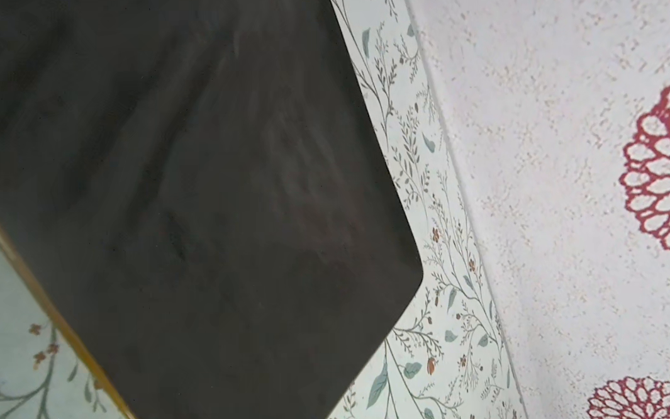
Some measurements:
The camera's distance to pixel x=435, y=391 comes out to 0.403 m.
The camera's distance to pixel x=586, y=110 comes out to 0.429 m.
The camera's distance to pixel x=281, y=350 comes out to 0.213 m.
The camera's distance to pixel x=372, y=263 comes out to 0.277 m.
